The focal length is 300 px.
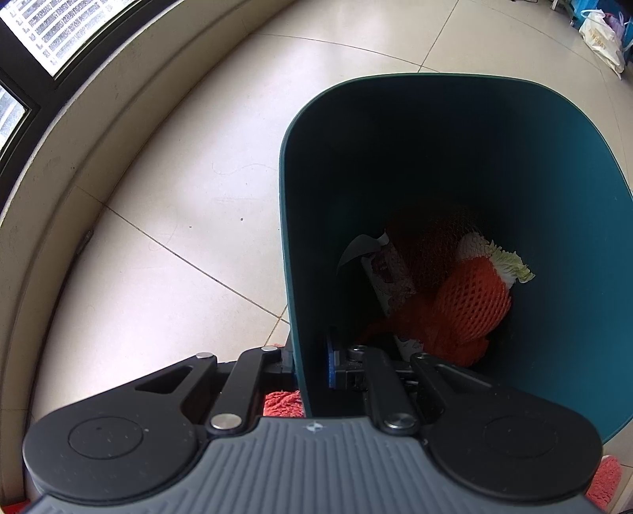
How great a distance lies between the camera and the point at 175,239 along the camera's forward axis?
1.477ft

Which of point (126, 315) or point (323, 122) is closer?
point (323, 122)

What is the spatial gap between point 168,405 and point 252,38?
2.828 feet

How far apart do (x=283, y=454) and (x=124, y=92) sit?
658mm

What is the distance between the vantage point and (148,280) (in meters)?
0.44

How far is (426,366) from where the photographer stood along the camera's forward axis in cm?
8.9

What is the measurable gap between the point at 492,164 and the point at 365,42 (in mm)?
567

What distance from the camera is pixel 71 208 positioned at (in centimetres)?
43.4

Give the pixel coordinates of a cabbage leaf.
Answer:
(510, 262)

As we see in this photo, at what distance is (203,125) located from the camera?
52.0cm

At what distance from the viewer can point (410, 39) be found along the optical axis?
1.791 feet

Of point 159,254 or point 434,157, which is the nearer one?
point 434,157

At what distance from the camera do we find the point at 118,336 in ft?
1.36

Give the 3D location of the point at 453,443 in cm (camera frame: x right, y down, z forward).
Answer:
(3.1, 3.9, 5.2)

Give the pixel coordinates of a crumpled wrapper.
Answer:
(390, 276)

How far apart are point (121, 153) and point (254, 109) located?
297 mm

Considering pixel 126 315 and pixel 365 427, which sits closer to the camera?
pixel 365 427

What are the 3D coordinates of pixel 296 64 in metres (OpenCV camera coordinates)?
(-0.035, -0.452, 0.547)

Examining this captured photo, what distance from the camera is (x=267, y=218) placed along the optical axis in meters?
0.44
